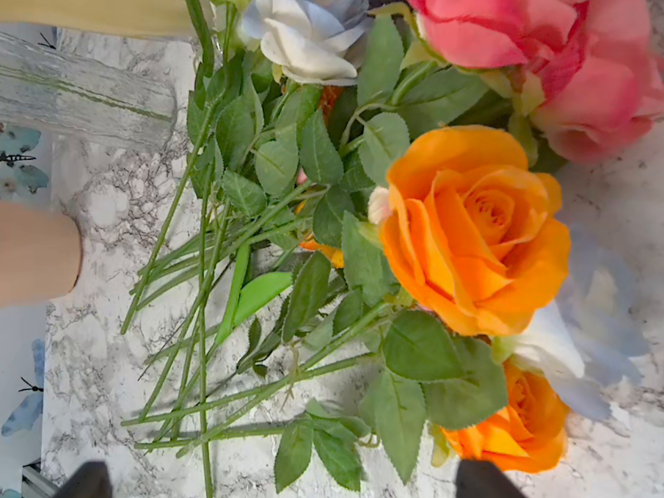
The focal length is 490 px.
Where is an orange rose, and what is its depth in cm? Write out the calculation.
Position in the image: (476, 243)
Endpoints: (411, 293), (532, 172)
Span in pixels = sqrt((532 - 411)^2 + (293 - 172)^2) = 171 px
True span ≈ 6.6 cm
Distance = focal length * true span / span in pixels = 490 * 6.6 / 171 = 18.9 cm
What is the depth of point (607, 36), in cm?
19.5
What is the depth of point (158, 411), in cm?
51.1
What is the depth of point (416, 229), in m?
0.183
